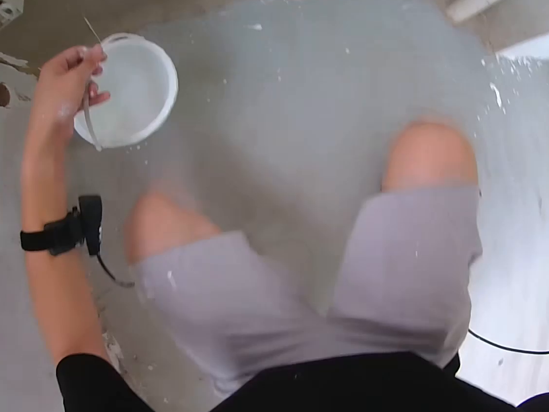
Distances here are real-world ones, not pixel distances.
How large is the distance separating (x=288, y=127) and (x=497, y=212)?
76.9 cm

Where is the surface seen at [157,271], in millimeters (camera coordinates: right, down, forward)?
(-164, 89, 389)

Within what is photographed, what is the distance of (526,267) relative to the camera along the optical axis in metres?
0.871

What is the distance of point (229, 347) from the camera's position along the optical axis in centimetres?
39.2

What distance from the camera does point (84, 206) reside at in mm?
304

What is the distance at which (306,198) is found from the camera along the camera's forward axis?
2.486ft

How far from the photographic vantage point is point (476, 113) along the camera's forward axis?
0.792 m

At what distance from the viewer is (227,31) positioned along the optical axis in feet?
2.300

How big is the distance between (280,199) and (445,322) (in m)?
0.507

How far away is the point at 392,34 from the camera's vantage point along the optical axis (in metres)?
0.748

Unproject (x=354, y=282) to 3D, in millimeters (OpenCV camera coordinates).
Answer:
(110, 105, 396)

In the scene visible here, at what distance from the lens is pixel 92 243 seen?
31.0 cm

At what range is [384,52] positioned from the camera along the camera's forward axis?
0.752 meters

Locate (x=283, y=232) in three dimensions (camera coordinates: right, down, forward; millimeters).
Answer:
(23, 64, 741)

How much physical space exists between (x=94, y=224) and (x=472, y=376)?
4.332ft

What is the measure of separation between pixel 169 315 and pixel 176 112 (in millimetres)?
523

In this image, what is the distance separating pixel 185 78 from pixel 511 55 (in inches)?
44.84

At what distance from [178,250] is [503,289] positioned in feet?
3.735
